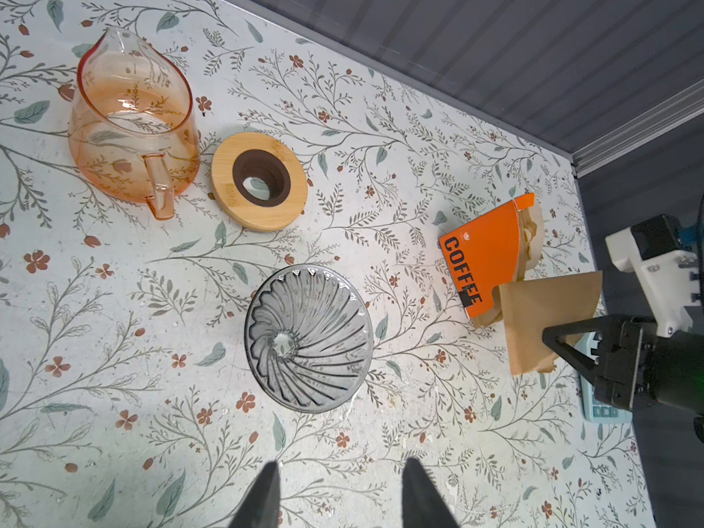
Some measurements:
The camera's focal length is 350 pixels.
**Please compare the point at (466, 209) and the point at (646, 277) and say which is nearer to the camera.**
The point at (646, 277).

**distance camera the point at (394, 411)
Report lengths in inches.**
15.3 inches.

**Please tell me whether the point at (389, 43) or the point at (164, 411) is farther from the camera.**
The point at (389, 43).

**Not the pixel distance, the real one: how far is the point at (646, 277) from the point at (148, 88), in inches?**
18.2 inches.

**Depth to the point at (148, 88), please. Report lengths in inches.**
12.8 inches.

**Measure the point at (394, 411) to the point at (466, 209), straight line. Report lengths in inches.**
12.2 inches.

